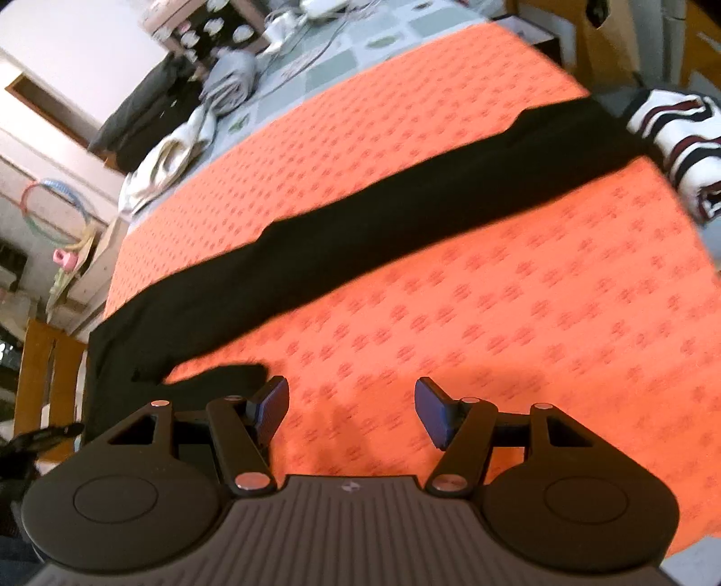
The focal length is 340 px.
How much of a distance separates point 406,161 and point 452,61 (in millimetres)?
177

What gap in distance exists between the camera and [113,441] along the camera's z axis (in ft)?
0.199

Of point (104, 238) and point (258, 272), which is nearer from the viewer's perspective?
point (258, 272)

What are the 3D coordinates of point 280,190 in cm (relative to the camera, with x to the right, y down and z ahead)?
(-8.0, -12.6, 35.1)

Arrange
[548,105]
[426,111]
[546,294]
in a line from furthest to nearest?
[426,111]
[548,105]
[546,294]

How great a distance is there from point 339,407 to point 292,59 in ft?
2.168

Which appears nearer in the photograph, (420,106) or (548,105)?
(548,105)

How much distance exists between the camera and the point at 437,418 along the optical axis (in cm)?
10.2

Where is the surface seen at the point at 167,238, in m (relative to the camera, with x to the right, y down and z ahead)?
(-0.292, -0.104, 0.464)

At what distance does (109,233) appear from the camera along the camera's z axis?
2257 millimetres

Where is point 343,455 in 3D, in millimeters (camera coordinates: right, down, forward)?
(-6, 100, 207)

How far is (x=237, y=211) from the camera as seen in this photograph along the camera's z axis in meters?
0.380

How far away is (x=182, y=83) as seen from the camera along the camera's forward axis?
504 millimetres

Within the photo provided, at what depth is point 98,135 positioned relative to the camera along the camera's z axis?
487 mm

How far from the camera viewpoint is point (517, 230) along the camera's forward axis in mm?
205

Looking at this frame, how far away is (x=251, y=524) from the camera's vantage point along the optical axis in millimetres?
44

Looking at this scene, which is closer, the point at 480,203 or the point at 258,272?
the point at 480,203

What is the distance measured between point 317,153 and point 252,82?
369mm

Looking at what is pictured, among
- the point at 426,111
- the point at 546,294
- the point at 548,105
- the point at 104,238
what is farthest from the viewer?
the point at 104,238

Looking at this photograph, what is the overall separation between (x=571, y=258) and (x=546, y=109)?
0.135 metres

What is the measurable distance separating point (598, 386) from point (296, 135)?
0.413 metres

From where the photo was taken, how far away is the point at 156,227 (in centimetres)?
51.2

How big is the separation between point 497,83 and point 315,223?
237mm
